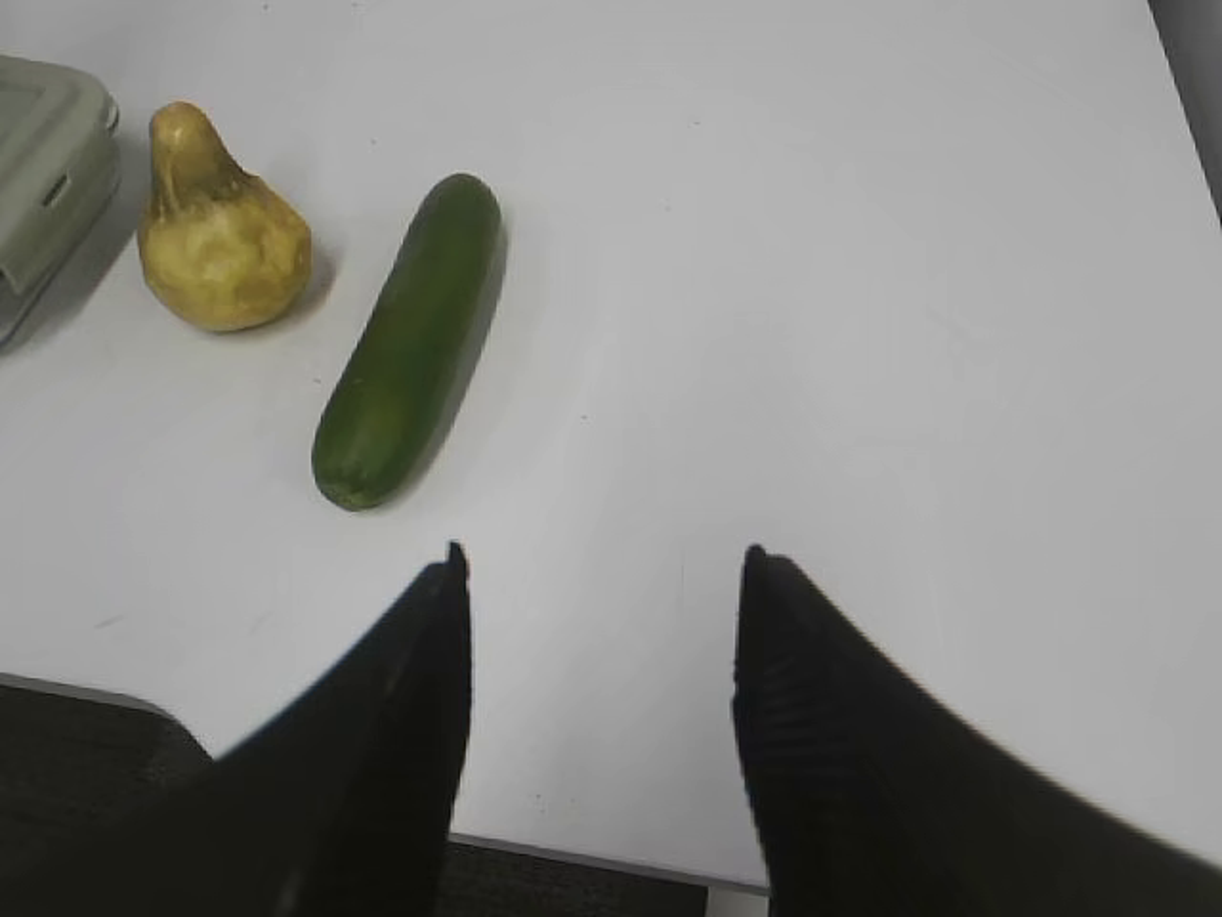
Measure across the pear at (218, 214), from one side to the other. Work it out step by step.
Real size: about 6.1 cm
Edges: (146, 283), (258, 177)
Size in the image = sqrt((258 - 146)^2 + (283 - 177)^2) = 154 px
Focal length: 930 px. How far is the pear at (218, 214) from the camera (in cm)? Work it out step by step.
Depth = focal length * real size / size in the image = 930 * 6.1 / 154 = 36.8 cm
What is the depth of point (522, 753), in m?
0.32
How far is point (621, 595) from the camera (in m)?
0.36
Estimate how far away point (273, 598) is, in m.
0.34
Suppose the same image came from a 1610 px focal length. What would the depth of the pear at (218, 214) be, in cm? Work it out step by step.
Depth = focal length * real size / size in the image = 1610 * 6.1 / 154 = 63.8 cm
